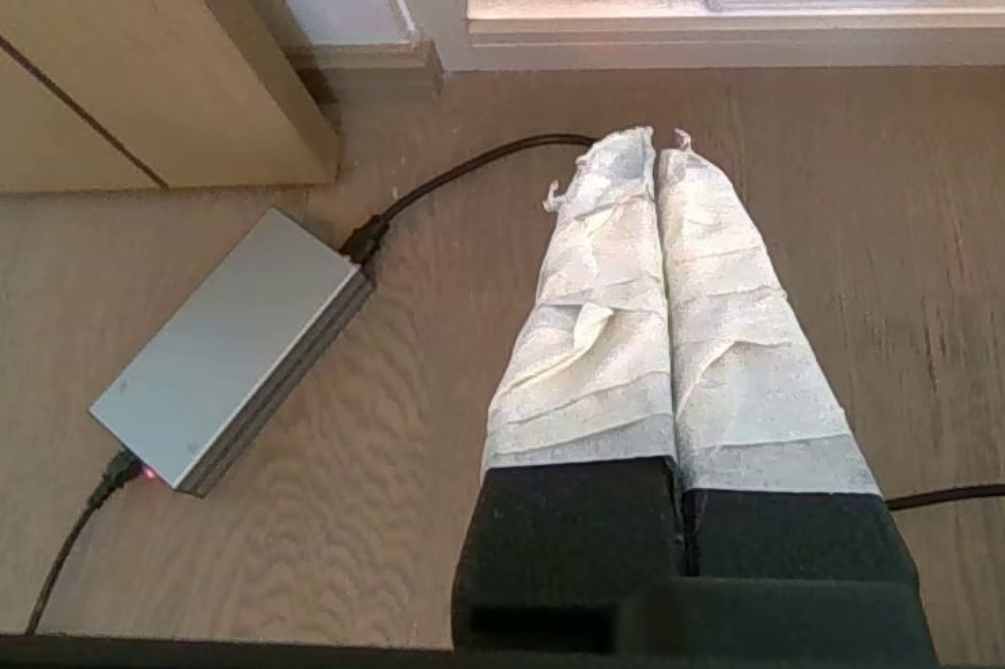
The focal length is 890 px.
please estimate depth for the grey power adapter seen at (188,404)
70.0 centimetres
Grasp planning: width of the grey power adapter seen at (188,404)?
11.4 centimetres
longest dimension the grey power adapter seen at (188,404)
21.8 centimetres
